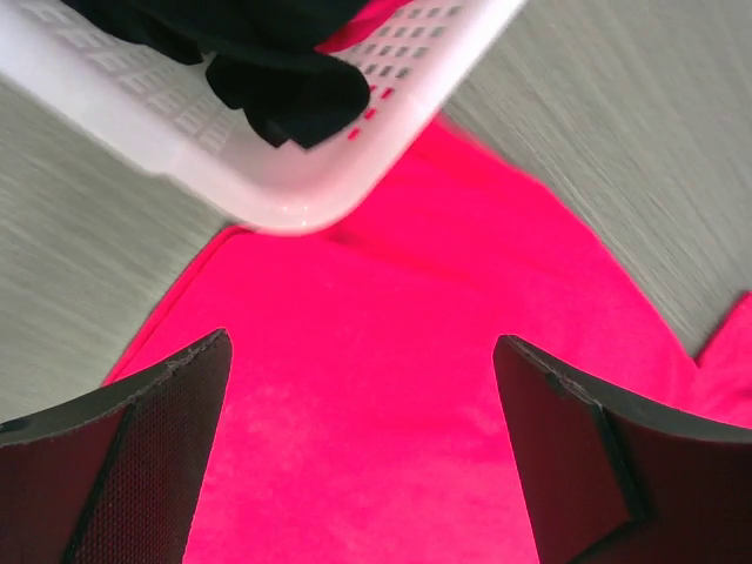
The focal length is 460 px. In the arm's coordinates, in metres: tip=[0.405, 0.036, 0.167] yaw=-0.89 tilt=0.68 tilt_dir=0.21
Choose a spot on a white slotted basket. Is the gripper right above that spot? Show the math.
White slotted basket: at (147, 106)
Going straight down, the gripper lands at: (283, 250)
Gap right in the image: about -0.059 m
Gap up in the image: about 0.073 m
Image right, in the arm's axes = (cos(yaw), sin(yaw)) = (cos(-0.89), sin(-0.89)) = (0.629, -0.777)
Image up, in the arm's axes = (-sin(yaw), cos(yaw)) = (0.777, 0.629)
Move = gap right * image right + gap up * image up = -0.059 * (0.629, -0.777) + 0.073 * (0.777, 0.629) = (0.020, 0.092) m
Target = tip + move = (0.405, 0.036) + (0.020, 0.092) = (0.425, 0.128) m
Distance to move = sqrt(0.020^2 + 0.092^2) = 0.094 m
Lined up (within 0.02 m)? 0.094 >= 0.02, so no
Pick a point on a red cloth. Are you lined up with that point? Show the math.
Red cloth: at (364, 452)
Going straight down, the gripper lands at: (283, 250)
Gap right in the image: about 0.055 m
Gap up in the image: about -0.162 m
Image right, in the arm's axes = (cos(yaw), sin(yaw)) = (cos(-0.89), sin(-0.89)) = (0.629, -0.777)
Image up, in the arm's axes = (-sin(yaw), cos(yaw)) = (0.777, 0.629)
Move = gap right * image right + gap up * image up = 0.055 * (0.629, -0.777) + (-0.162) * (0.777, 0.629) = (-0.091, -0.145) m
Target = tip + move = (0.405, 0.036) + (-0.091, -0.145) = (0.314, -0.109) m
Distance to move = sqrt((-0.091)^2 + (-0.145)^2) = 0.171 m
Lined up (within 0.02 m)? 0.171 >= 0.02, so no
